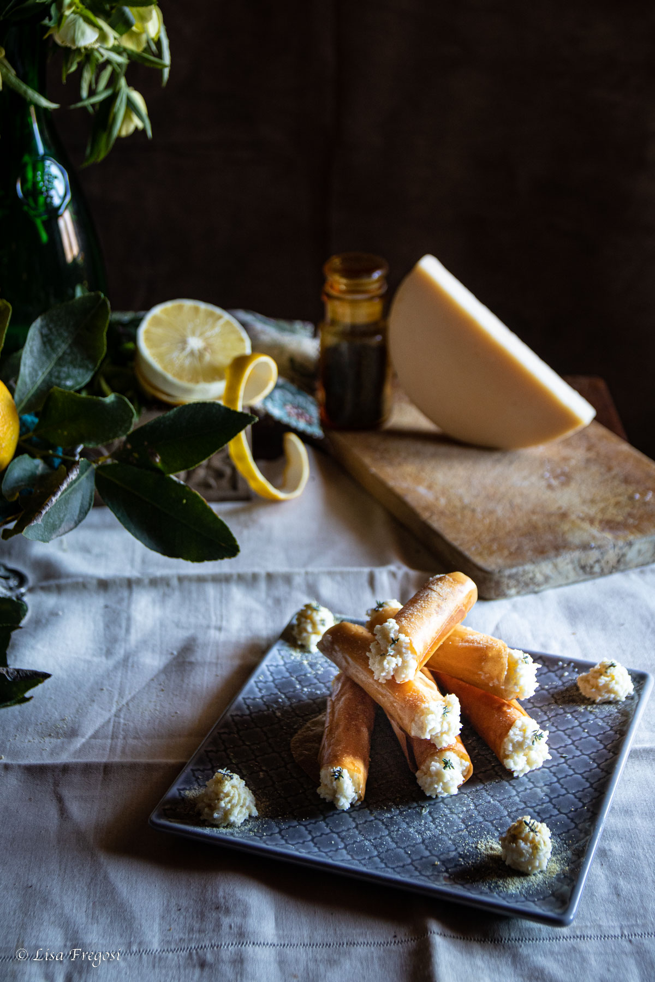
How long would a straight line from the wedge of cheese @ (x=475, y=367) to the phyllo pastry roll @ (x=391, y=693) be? 30.0 cm
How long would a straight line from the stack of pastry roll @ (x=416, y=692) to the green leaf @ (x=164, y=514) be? 15.0 cm
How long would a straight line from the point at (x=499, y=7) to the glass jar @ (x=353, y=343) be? 39.9 cm
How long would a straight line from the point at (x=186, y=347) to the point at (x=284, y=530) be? 12.6 cm
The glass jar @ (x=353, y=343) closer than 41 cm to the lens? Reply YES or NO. NO
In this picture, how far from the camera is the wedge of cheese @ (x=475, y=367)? 76.7 cm
